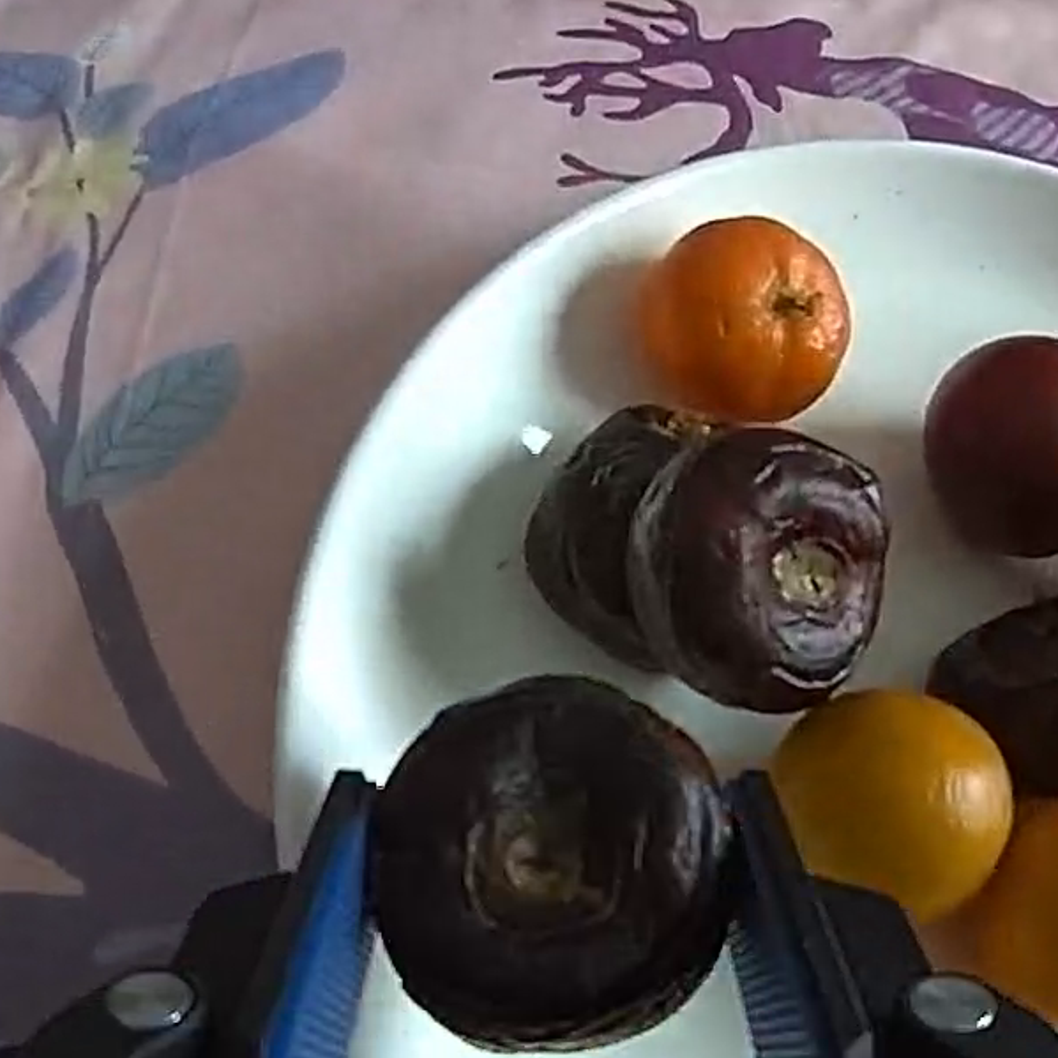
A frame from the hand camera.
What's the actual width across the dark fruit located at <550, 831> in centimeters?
3.7 cm

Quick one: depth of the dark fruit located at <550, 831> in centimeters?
10.9 cm

